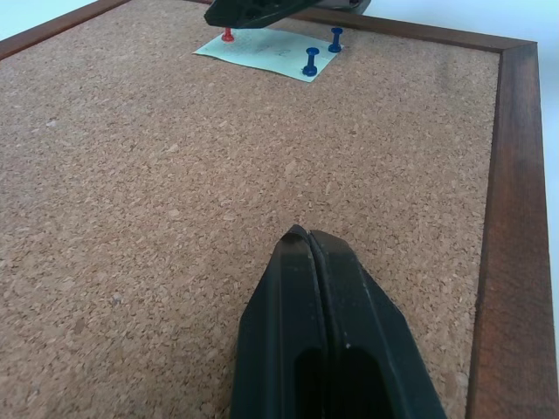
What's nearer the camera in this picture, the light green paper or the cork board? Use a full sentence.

In the comparison between the light green paper and the cork board, the closer to the camera is the cork board.

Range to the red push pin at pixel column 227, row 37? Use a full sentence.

The range from the camera to the red push pin at pixel column 227, row 37 is 20.4 cm.

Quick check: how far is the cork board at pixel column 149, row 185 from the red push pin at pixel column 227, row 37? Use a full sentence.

Measured point to point, the cork board at pixel column 149, row 185 and the red push pin at pixel column 227, row 37 are 12.6 cm apart.

